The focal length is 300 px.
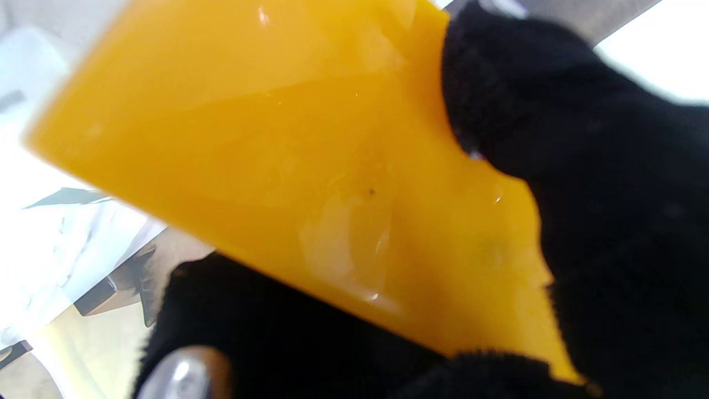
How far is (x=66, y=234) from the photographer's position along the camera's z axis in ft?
1.025

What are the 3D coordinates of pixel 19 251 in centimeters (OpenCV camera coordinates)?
(-31.3, 4.8, 27.7)

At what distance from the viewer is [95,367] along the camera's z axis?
57.7 cm

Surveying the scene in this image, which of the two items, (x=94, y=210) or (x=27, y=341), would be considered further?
(x=27, y=341)

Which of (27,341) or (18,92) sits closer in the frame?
(18,92)

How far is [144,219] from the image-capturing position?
1.406ft

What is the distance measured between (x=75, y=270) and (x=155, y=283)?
0.491 ft

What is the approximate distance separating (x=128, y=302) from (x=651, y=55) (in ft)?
3.264

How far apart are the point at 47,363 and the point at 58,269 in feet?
1.281

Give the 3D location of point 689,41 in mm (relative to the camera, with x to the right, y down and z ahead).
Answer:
(529, -251, 461)

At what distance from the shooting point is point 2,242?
9.72 inches

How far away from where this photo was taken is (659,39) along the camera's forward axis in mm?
465

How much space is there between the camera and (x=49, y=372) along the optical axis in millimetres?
588

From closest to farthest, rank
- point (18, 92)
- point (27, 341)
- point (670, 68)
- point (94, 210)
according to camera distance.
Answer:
point (18, 92), point (94, 210), point (670, 68), point (27, 341)

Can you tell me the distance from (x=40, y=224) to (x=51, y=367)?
552 mm

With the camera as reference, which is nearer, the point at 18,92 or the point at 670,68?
the point at 18,92

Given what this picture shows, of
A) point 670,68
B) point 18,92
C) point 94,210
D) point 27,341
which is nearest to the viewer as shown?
point 18,92

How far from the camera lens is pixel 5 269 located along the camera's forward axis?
289mm

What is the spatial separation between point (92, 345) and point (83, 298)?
0.093 meters

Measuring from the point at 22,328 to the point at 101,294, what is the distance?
0.377 feet

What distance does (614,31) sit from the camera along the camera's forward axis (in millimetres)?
468

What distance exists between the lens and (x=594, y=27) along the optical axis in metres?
0.470

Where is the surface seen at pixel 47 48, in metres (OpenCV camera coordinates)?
(-0.142, -0.071, 0.138)
